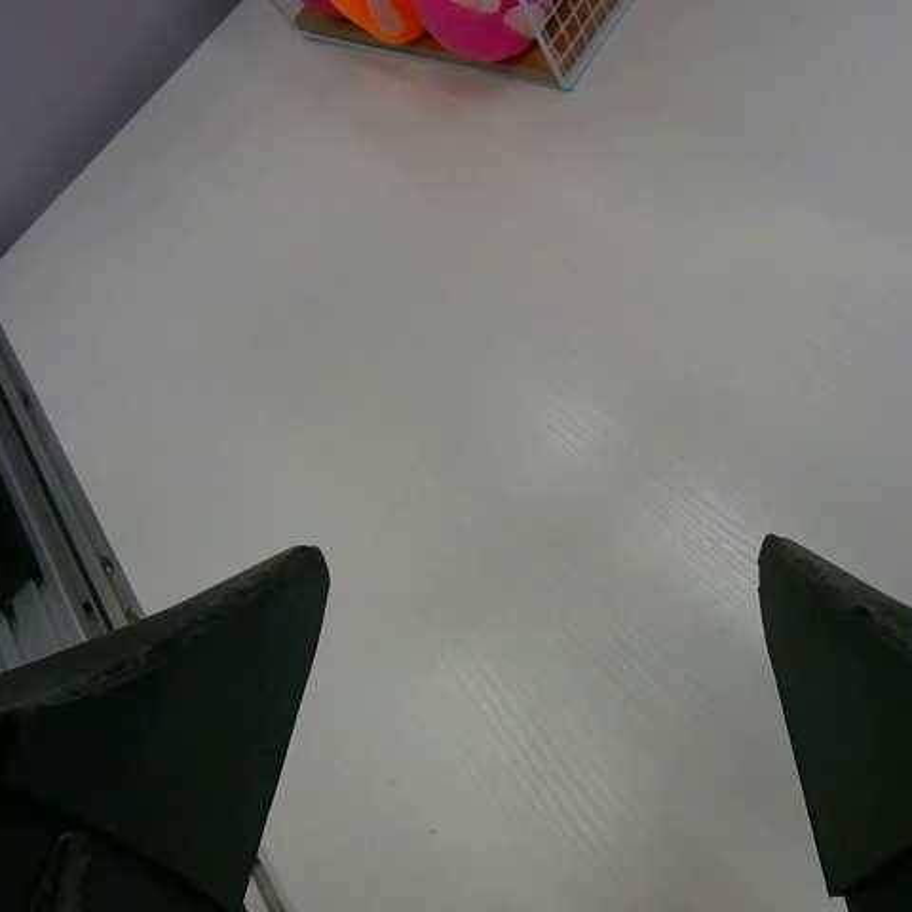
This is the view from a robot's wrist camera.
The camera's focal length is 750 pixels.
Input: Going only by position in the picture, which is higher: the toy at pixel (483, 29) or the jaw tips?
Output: the toy at pixel (483, 29)
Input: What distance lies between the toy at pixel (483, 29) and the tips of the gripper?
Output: 41.9cm
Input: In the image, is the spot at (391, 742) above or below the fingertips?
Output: below
